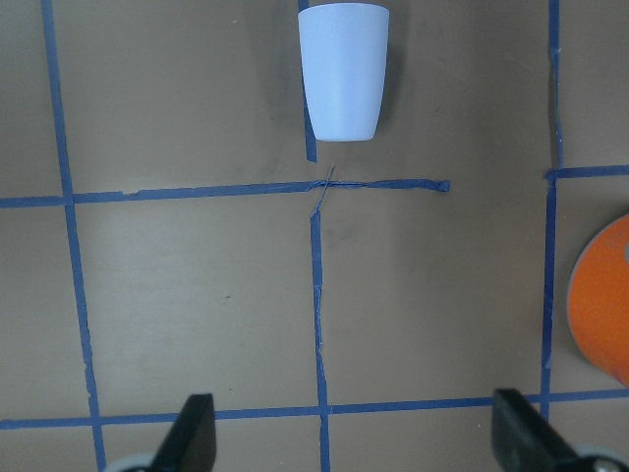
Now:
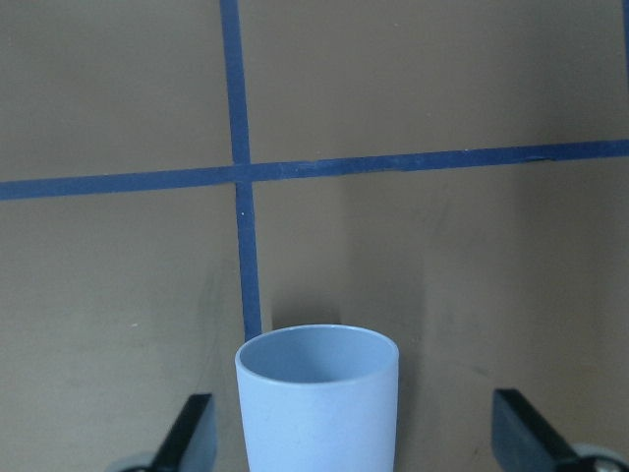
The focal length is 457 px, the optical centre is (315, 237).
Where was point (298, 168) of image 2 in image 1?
out of view
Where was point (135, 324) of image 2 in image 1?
[239, 22]
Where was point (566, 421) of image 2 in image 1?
[492, 93]
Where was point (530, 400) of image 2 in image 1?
[470, 79]
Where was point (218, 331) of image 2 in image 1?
[287, 28]
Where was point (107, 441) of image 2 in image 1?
[223, 92]
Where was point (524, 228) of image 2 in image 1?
out of view
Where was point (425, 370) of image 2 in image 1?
[407, 57]
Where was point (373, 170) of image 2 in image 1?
out of view
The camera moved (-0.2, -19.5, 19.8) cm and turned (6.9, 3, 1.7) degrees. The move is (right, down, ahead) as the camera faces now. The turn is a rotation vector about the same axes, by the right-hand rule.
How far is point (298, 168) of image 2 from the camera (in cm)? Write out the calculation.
Match in image 1: out of view, so can't triangulate
Depth ≈ 24.9 cm
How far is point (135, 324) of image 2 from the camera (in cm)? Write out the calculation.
Match in image 1: (239, 22)
Lens distortion: small
Corrected for the turn = (239, 22) rotated by (-6.9, -3, -1.7) degrees = (213, 87)
Shift in y = 87 - 324 = -237 px
Pixels from centre = 87 - 237 = -150 px
Depth = (focal length · move down - pixels from centre · move ahead) / shift = (457 · (-19.5) - (-150) · 19.8) / (-237) = (-8911.5 - (-2970)) / (-237) = -5941.5 / (-237) = 25.1 cm
